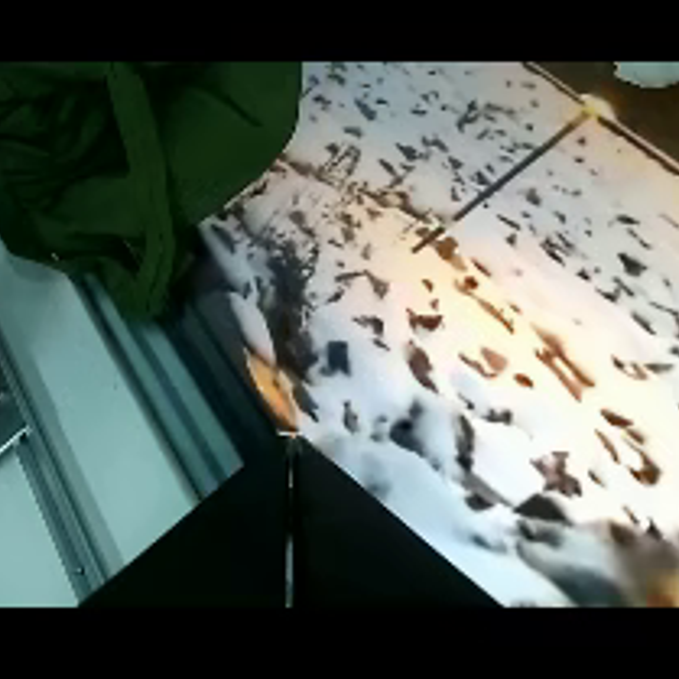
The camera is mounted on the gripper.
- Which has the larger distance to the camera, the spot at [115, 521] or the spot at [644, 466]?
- the spot at [115, 521]
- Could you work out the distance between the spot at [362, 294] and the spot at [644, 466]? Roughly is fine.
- roughly 205 millimeters
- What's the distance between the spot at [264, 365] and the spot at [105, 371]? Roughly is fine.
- roughly 143 millimeters
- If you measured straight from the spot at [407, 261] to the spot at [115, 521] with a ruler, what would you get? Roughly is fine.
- roughly 273 millimeters
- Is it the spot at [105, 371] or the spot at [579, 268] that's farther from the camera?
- the spot at [105, 371]
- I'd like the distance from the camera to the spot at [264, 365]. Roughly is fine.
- roughly 517 millimeters
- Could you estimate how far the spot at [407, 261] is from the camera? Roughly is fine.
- roughly 506 millimeters
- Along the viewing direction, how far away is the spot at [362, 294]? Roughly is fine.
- roughly 509 millimeters
